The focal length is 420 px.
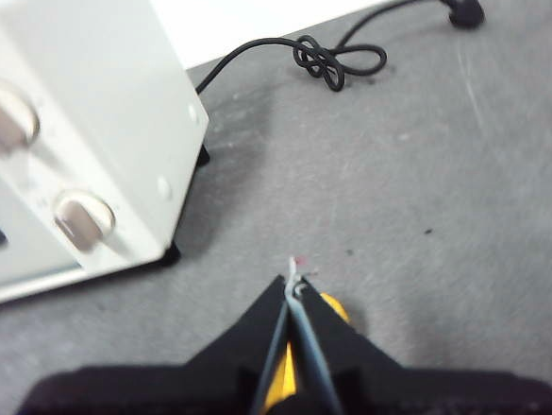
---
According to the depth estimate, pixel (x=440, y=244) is 27 centimeters from the camera.
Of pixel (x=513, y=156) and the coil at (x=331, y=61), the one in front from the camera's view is pixel (x=513, y=156).
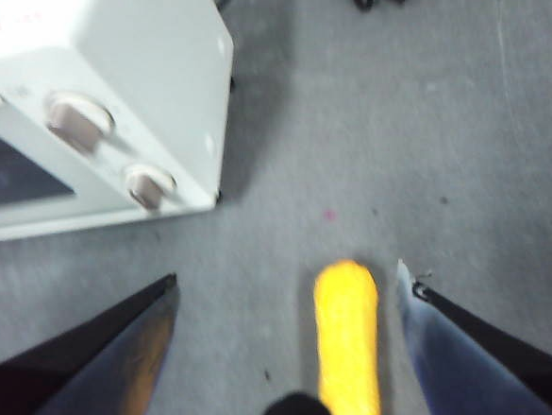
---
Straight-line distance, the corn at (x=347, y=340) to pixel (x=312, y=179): 15 centimeters.
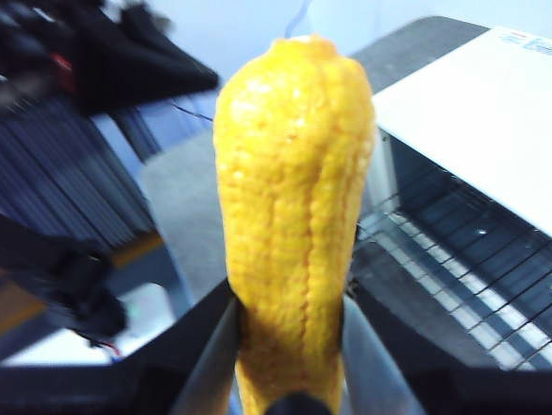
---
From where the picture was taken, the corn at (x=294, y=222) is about 10 centimeters away.
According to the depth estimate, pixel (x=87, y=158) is 145 centimeters from the camera.
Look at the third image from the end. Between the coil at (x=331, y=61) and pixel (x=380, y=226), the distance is 25 centimeters.
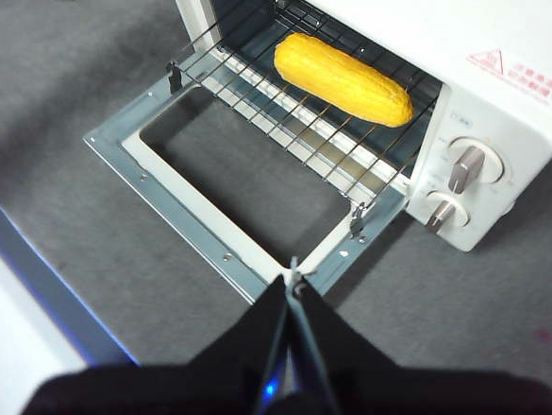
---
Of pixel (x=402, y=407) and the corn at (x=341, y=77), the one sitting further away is the corn at (x=341, y=77).
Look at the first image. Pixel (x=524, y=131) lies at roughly 32 centimeters from the camera.
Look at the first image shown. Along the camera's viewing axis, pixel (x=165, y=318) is 30 centimeters out.
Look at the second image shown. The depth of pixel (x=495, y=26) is 39 centimeters.
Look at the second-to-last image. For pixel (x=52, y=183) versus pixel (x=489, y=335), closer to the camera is pixel (x=489, y=335).
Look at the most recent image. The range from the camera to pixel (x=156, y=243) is 44 centimeters.
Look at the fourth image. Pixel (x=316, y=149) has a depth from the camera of 42 centimeters.
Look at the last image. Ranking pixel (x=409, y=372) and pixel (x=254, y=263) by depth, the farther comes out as pixel (x=254, y=263).
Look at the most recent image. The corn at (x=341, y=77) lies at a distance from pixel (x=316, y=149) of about 9 centimeters.
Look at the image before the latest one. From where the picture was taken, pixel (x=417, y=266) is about 53 centimeters away.
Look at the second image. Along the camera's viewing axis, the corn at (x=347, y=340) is 27 centimeters out.
